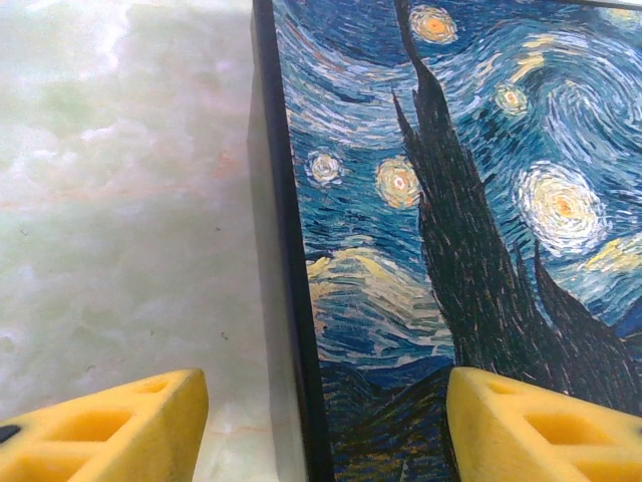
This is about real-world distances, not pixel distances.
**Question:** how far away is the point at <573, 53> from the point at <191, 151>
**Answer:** 0.163 m

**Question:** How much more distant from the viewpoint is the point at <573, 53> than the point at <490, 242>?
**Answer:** 0.030 m

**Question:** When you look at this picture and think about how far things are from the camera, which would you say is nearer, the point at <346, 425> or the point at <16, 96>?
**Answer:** The point at <346, 425>

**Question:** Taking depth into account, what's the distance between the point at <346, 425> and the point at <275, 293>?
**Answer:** 0.099 m

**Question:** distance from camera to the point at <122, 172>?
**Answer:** 0.180 m

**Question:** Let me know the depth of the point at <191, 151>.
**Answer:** 0.191 m

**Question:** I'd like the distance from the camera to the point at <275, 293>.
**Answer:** 0.179 m

